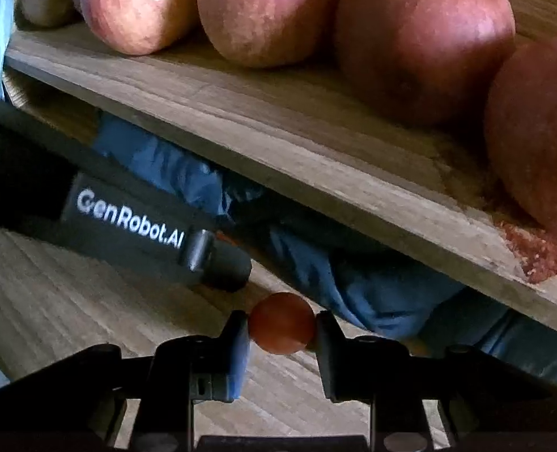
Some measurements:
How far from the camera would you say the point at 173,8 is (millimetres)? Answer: Around 180 mm
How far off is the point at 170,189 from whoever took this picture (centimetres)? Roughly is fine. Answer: Around 18 cm
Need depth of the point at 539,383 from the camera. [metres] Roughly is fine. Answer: Around 0.07 m
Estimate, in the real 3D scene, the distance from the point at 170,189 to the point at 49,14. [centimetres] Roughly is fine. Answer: Around 19 cm
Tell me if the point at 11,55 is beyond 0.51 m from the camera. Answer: Nope
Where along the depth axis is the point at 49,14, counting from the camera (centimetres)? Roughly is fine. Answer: Around 25 cm
